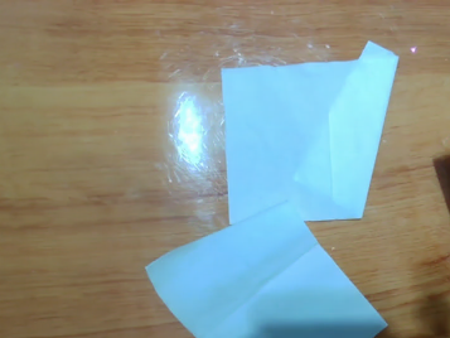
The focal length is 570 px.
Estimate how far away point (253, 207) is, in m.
0.426
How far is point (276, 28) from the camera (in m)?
0.422
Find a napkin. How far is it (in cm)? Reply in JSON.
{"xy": [306, 109], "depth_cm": 42.3}
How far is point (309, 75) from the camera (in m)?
0.423
